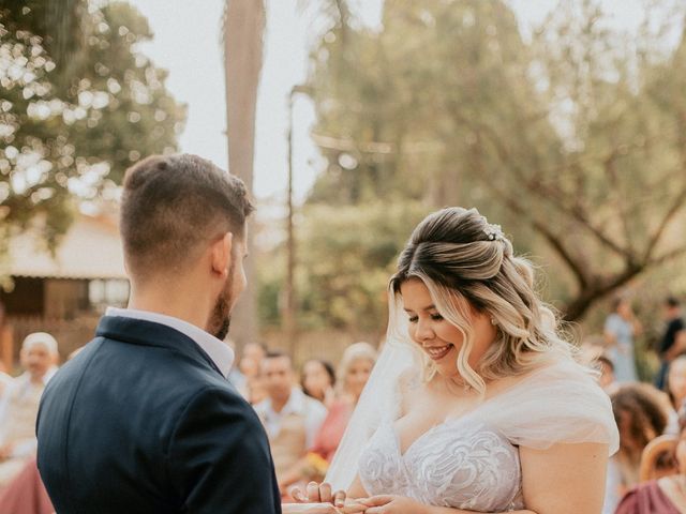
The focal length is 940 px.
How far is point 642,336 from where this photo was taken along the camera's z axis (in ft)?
64.4

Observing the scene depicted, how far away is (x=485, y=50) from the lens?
51.8 ft

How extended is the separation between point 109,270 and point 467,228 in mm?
25245

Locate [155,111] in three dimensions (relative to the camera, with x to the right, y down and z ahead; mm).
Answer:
(-2311, -1795, 11609)

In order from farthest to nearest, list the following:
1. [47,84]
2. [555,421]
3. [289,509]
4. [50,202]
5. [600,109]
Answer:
[600,109]
[50,202]
[47,84]
[555,421]
[289,509]

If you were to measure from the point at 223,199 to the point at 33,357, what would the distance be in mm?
5872

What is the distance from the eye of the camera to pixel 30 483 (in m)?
5.39

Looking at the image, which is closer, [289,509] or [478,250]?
[289,509]

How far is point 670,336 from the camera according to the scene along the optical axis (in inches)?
461

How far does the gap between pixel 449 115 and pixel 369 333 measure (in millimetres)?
8008

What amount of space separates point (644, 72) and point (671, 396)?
9.96 m

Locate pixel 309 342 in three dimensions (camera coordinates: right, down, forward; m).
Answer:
(-0.81, 2.05, 22.56)

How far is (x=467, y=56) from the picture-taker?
15906mm

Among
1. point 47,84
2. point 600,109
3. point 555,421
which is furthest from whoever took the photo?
point 600,109

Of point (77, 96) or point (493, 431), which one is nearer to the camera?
point (493, 431)

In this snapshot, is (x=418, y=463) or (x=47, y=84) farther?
(x=47, y=84)

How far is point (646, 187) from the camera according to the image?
1616cm

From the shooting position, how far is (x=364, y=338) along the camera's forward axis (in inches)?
888

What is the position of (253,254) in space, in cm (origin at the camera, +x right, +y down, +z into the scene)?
(-89, -3, 934)

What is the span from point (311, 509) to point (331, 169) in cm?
2955

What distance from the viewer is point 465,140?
1606cm

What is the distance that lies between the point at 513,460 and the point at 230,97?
208 inches

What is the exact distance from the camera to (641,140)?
15.6m
